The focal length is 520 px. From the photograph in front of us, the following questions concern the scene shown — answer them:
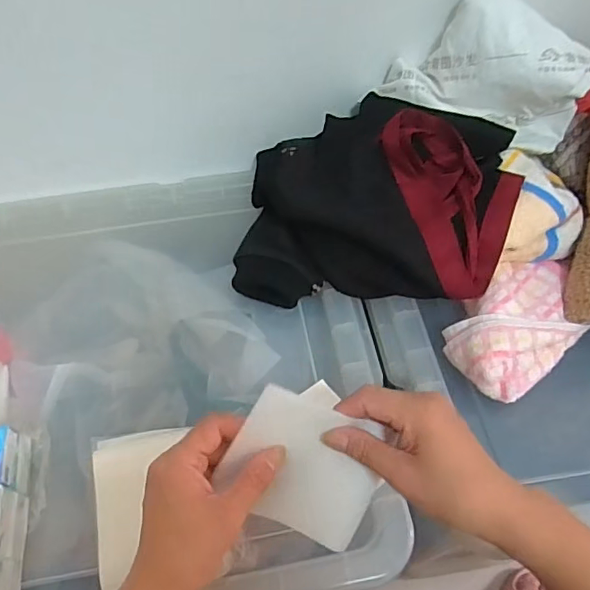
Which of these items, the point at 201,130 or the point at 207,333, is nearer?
the point at 207,333

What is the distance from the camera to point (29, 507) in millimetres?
434

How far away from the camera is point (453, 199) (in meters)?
0.513

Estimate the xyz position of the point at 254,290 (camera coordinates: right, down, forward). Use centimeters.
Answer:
(-4.2, -0.4, 54.6)

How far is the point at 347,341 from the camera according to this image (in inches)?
21.20

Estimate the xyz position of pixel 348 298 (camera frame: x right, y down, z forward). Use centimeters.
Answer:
(5.8, 0.5, 56.7)

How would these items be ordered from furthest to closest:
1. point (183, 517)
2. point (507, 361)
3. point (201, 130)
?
point (201, 130), point (507, 361), point (183, 517)

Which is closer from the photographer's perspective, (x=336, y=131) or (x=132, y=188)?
(x=336, y=131)

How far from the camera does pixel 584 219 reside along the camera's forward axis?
1.778 ft

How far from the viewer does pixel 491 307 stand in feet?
1.648

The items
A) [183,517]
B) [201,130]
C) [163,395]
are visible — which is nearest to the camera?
[183,517]

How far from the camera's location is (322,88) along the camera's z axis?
64.2 cm

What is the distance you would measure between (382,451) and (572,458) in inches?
19.52

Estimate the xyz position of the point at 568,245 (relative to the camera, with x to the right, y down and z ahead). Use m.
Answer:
(0.275, -0.049, 0.538)

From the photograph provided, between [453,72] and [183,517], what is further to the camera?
[453,72]

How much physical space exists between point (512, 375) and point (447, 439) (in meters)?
0.190

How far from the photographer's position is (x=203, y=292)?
597mm

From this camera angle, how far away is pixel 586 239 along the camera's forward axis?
1.724ft

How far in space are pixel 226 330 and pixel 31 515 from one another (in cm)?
24.4

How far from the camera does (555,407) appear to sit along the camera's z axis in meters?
0.706

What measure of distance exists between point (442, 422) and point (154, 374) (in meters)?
0.324

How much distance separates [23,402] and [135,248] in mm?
211

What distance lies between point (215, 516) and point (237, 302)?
30.2cm
